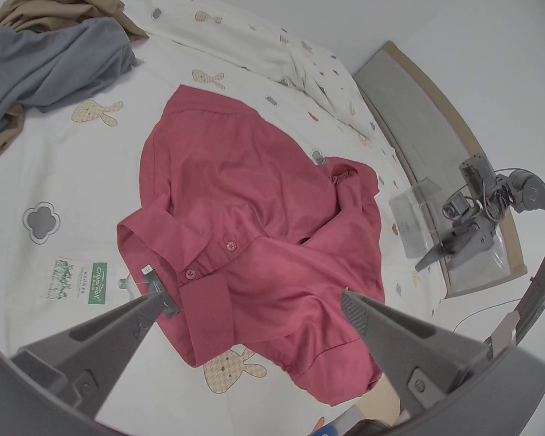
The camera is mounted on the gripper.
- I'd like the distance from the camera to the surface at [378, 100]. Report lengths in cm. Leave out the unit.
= 101.0
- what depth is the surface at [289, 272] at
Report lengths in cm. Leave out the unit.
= 22.9
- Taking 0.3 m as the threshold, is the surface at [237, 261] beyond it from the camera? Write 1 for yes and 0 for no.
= 0
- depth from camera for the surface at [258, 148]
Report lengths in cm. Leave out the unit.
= 26.7
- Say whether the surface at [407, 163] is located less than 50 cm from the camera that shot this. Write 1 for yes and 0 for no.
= 0
